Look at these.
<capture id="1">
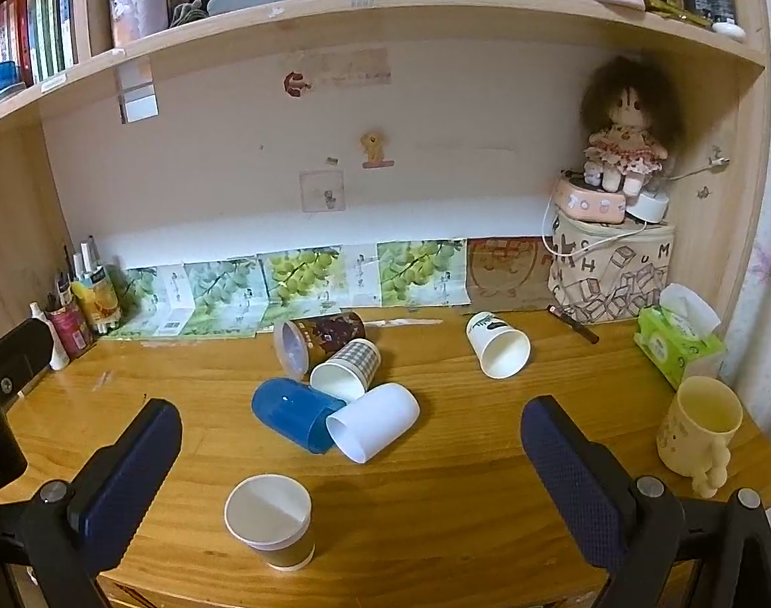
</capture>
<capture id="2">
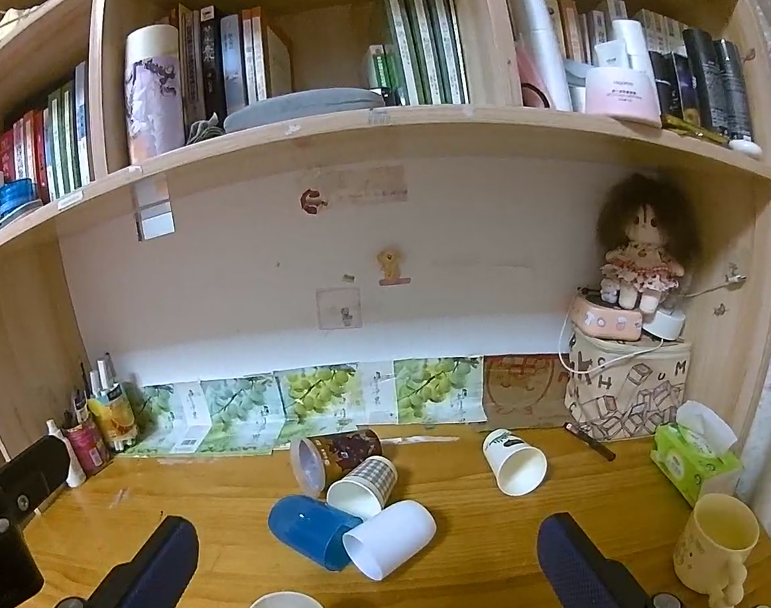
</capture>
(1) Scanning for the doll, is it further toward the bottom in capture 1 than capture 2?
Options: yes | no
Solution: no
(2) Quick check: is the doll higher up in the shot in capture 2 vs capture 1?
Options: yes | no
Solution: no
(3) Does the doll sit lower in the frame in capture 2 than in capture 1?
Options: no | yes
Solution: yes
